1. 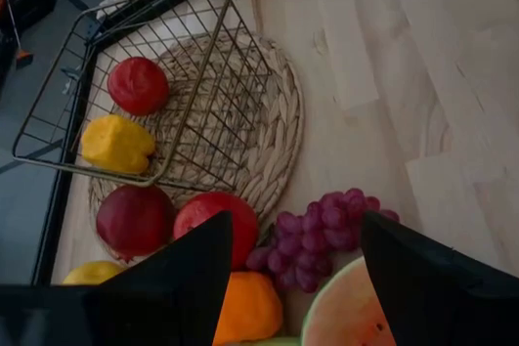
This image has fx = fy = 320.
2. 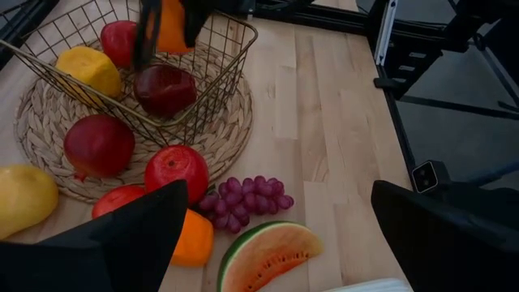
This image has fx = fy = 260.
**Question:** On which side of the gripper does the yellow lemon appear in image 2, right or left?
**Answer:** Left

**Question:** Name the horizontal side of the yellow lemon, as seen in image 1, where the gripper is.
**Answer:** Right

